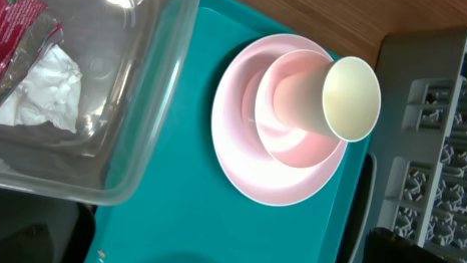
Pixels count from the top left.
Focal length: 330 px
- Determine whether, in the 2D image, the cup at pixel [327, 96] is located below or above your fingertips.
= above
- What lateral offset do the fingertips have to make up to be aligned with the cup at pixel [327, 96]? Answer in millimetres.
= 108 to the right
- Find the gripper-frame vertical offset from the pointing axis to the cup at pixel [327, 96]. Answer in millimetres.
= 36 down
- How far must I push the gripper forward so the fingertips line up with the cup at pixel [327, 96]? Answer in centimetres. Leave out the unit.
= 20.9
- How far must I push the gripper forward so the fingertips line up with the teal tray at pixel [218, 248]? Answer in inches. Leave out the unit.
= 7.5
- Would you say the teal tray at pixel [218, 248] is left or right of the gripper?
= right
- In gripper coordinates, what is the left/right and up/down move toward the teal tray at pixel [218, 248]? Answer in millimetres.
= 10 to the right and 206 down
